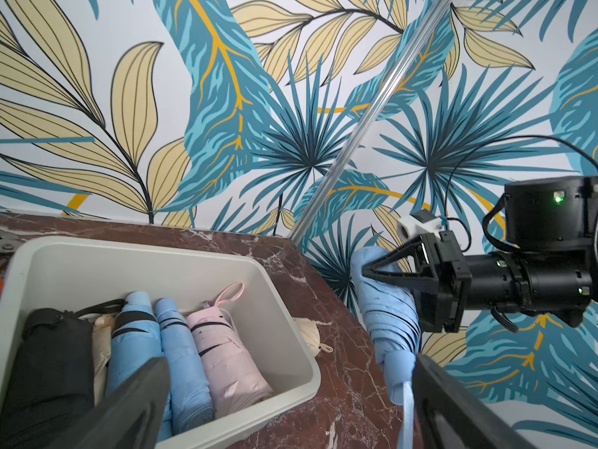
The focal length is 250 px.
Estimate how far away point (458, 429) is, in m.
0.07
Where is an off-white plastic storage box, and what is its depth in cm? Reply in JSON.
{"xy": [65, 273], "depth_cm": 27.2}
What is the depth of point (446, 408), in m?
0.07
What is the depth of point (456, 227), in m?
0.67
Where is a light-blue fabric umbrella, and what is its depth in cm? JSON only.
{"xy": [386, 304], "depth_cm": 26.2}
